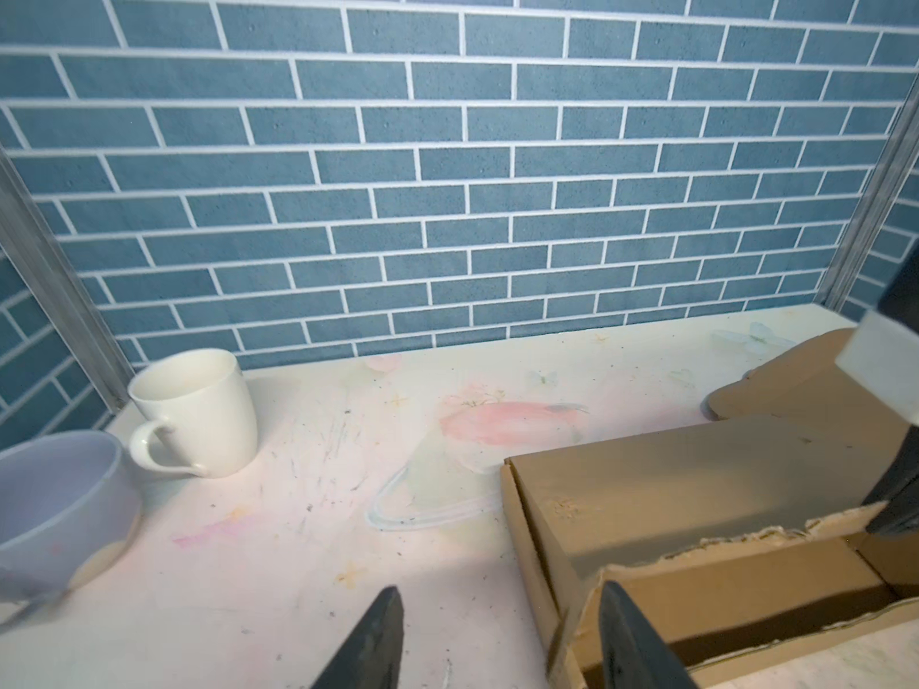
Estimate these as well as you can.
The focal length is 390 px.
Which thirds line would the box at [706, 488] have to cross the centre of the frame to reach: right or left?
left
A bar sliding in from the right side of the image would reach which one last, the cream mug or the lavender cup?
the lavender cup
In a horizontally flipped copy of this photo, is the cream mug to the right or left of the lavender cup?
left
